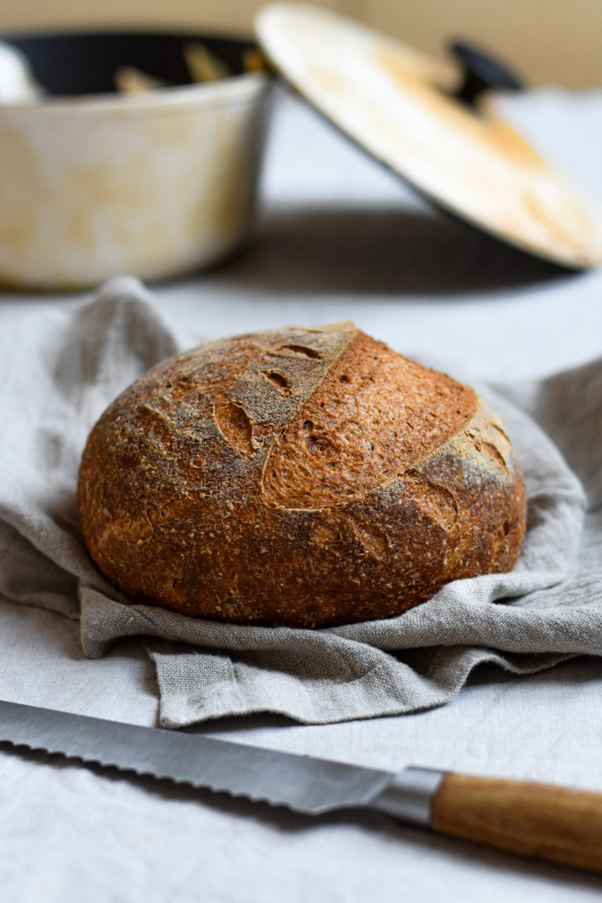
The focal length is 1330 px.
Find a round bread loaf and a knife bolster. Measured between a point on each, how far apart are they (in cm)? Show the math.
Round bread loaf: at (299, 482), depth: about 50.5 cm
Knife bolster: at (411, 795), depth: about 43.5 cm
Offset across the image: about 10.7 cm
Depth offset = 50.5 - 43.5 = 7.0 cm
Straight-line distance = sqrt(offset across the image^2 + depth offset^2) = sqrt(10.7^2 + 7.0^2) = 12.8 cm
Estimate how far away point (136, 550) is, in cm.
51.5
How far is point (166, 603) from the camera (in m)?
0.515
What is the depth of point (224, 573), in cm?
50.1
